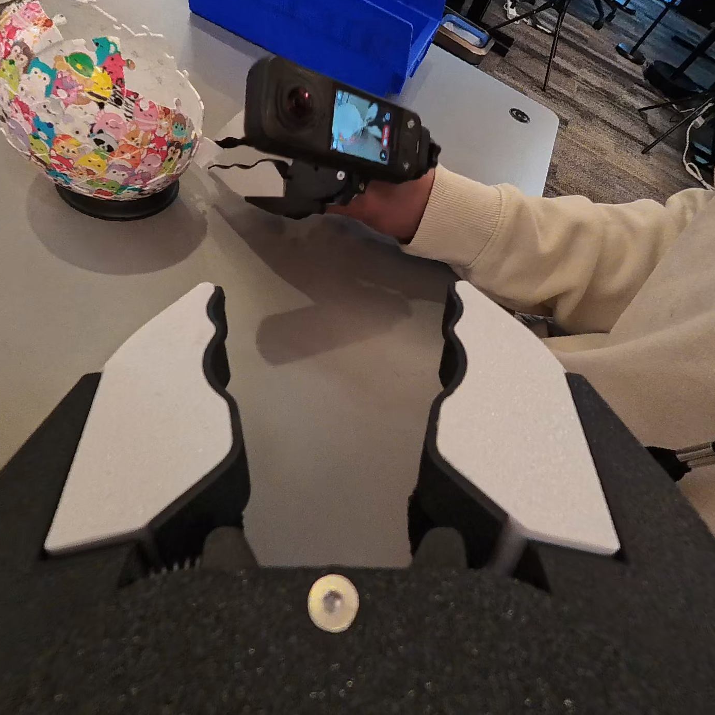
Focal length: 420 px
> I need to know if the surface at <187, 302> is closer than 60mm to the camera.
nope
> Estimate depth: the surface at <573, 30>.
roughly 299cm
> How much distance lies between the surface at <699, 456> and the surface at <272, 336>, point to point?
roughly 28cm
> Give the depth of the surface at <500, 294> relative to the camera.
roughly 38cm
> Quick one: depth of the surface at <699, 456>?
roughly 26cm
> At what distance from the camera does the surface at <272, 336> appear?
roughly 31cm
